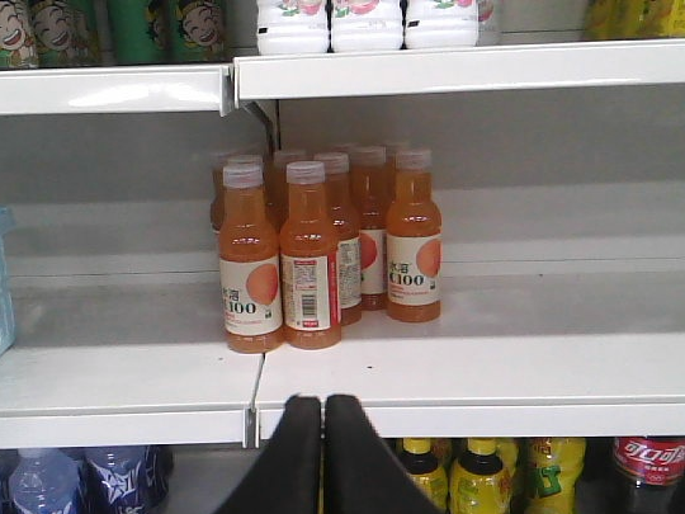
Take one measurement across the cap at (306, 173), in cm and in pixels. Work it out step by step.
Actual span ≈ 3.7 cm
Edge pixels: (287, 173), (324, 173)
Span in the image = 324 − 287 = 37 px
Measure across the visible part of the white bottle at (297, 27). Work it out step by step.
Actual span ≈ 6.0 cm
Edge pixels: (258, 27), (327, 27)
Span in the image = 327 − 258 = 69 px
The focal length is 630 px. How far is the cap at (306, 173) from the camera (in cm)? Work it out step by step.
Depth = focal length × actual span ÷ span in the image = 630 × 3.7 ÷ 37 = 63.0 cm
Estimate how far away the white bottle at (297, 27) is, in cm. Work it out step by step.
Depth = focal length × actual span ÷ span in the image = 630 × 6.0 ÷ 69 = 54.8 cm
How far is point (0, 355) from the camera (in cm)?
68.8
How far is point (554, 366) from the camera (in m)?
0.625
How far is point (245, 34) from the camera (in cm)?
76.8
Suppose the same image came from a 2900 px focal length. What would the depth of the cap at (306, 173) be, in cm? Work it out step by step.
Depth = focal length × actual span ÷ span in the image = 2900 × 3.7 ÷ 37 = 290.0 cm
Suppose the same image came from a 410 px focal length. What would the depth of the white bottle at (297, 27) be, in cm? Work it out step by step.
Depth = focal length × actual span ÷ span in the image = 410 × 6.0 ÷ 69 = 35.7 cm
